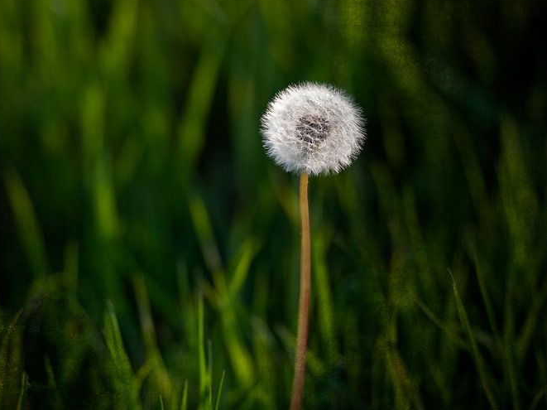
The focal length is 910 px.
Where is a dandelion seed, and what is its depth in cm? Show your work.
Position in the image: (313, 129)
Opposite edges: (261, 122), (363, 137)
Apparent size = sqrt((363 - 261)**2 + (137 - 122)**2) = 103 px
Physical size ~ 4.2 cm
Depth = focal length * physical size / apparent size = 910 * 4.2 / 103 = 37.1 cm
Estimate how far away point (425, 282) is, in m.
0.461
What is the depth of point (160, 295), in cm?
49.9
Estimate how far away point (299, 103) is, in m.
0.371
